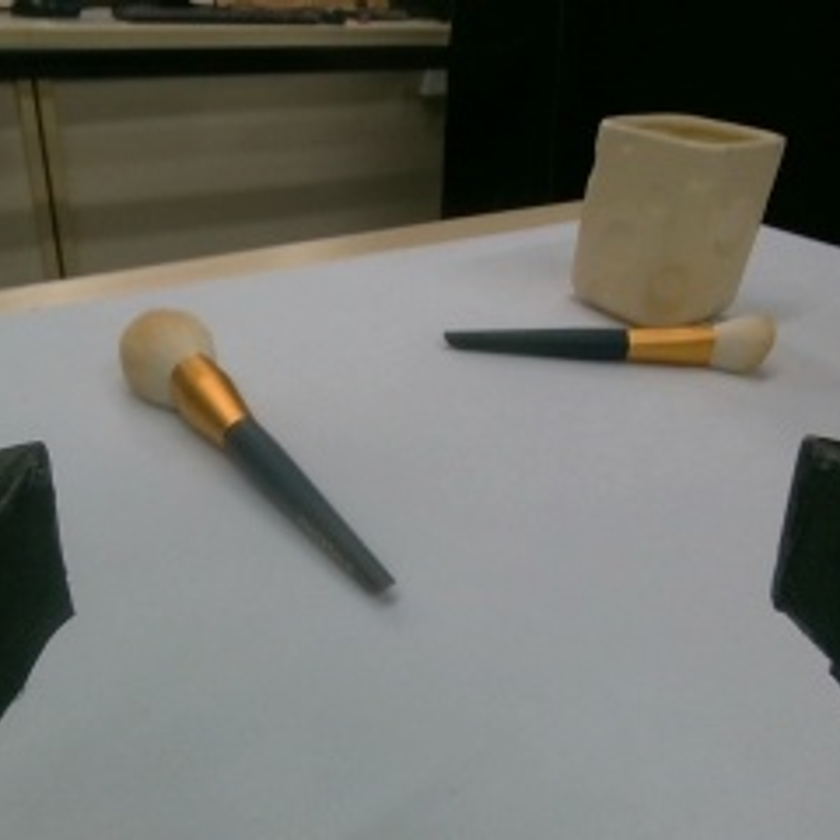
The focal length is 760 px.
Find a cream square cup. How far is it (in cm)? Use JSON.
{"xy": [684, 166], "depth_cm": 39.9}
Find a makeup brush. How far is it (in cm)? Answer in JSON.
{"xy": [176, 376], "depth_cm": 32.8}
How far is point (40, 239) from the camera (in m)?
1.469
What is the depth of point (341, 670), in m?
0.224
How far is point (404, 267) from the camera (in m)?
0.528
